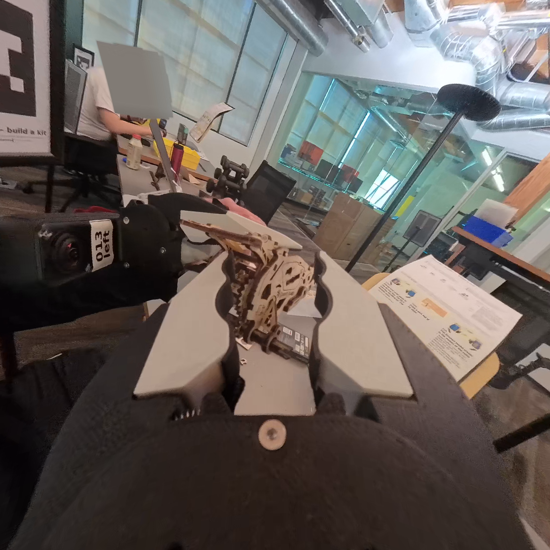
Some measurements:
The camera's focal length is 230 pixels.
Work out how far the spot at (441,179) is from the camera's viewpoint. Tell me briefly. Depth: 12.4 feet.
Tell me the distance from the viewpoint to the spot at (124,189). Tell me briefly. Around 3.6 feet.
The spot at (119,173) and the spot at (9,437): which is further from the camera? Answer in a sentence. The spot at (119,173) sits farther back.
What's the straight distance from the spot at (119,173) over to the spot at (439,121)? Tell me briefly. Looks like 13.9 feet.
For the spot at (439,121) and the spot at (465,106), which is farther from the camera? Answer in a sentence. The spot at (439,121) is deeper.
